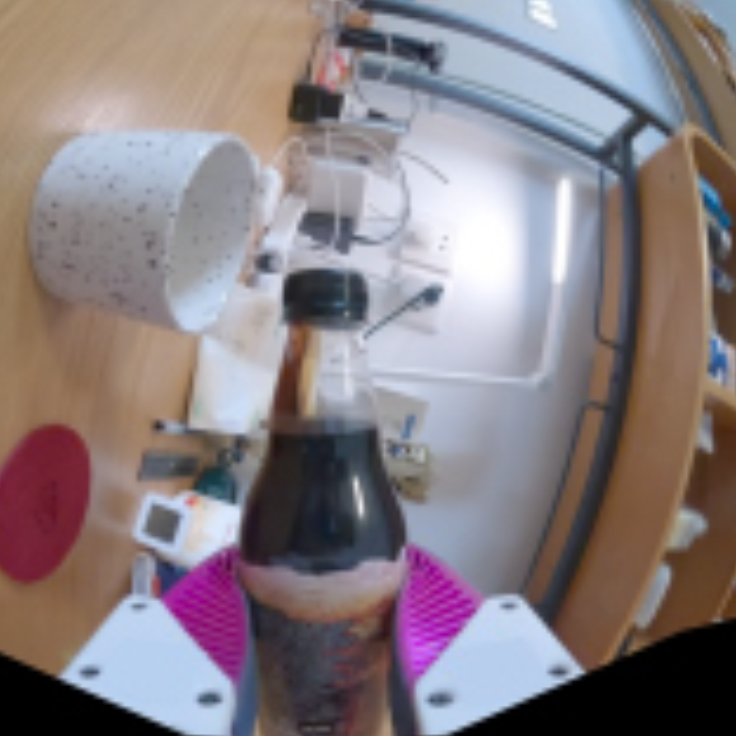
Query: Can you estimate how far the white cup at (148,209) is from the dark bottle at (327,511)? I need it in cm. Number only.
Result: 10.3
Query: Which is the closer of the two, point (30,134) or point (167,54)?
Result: point (30,134)
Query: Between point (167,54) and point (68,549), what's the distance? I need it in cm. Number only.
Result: 28.5
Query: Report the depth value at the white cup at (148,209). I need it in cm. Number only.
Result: 10.8
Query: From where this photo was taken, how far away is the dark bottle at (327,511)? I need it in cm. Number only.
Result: 9.6
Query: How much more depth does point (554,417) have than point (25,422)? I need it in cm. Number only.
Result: 48.3
